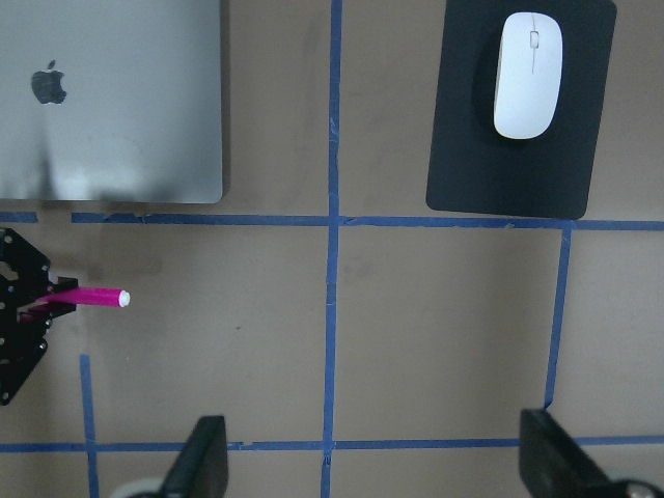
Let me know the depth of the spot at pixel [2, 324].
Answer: 0.330m
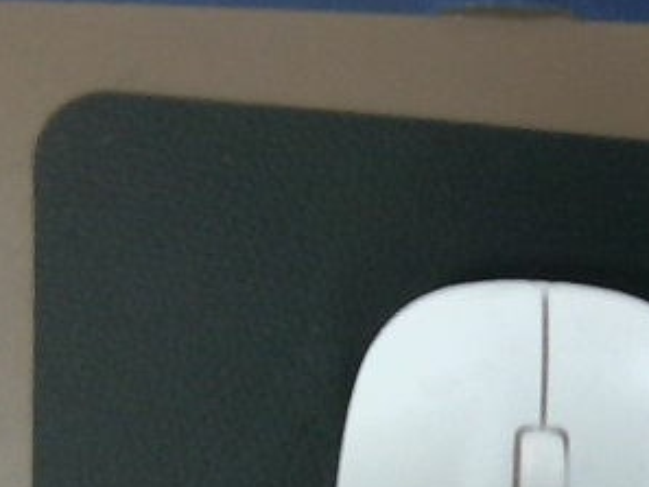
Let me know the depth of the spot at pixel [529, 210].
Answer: 0.156m
